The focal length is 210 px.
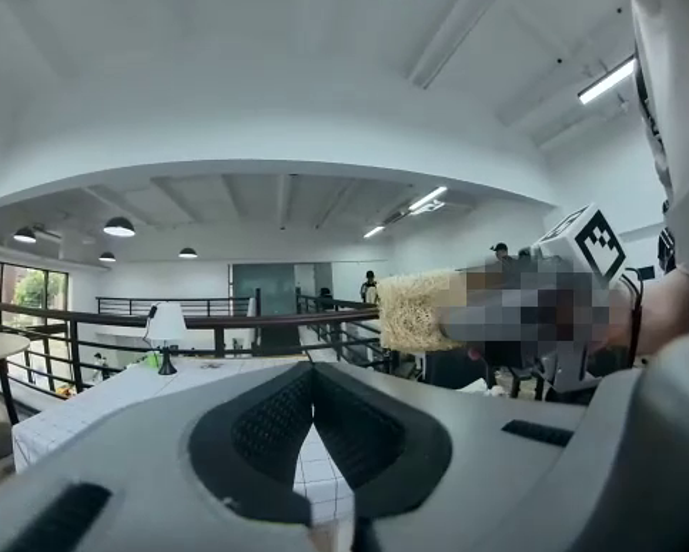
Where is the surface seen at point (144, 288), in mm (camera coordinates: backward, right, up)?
(-4632, -5681, -502)

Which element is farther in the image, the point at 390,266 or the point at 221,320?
the point at 390,266

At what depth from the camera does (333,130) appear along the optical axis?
5.254ft

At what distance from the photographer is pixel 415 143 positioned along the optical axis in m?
1.886

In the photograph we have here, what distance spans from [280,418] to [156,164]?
6.330ft

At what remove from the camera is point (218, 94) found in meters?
1.273

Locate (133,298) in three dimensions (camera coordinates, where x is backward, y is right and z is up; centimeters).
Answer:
(-443.0, -596.8, -81.2)

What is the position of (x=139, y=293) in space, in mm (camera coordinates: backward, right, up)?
(-4546, -5843, -638)

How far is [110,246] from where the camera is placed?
3.846 meters

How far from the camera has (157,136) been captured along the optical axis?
110.3cm

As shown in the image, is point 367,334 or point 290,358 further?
point 367,334

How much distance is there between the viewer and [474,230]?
454.3 cm

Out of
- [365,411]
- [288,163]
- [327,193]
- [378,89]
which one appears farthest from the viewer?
[327,193]

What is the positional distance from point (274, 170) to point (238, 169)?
291 mm

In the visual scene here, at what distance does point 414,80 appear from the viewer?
1.888 metres

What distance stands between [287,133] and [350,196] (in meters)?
3.363

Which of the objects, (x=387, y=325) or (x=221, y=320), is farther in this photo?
(x=221, y=320)

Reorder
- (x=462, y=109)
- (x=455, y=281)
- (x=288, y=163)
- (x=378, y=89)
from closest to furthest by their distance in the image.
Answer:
1. (x=455, y=281)
2. (x=288, y=163)
3. (x=378, y=89)
4. (x=462, y=109)

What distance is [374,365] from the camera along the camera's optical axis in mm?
1663

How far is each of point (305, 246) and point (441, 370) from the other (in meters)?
5.481

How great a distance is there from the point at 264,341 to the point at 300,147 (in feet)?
17.369

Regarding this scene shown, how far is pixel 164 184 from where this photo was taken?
10.685 feet

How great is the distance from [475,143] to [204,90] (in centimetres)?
299.3
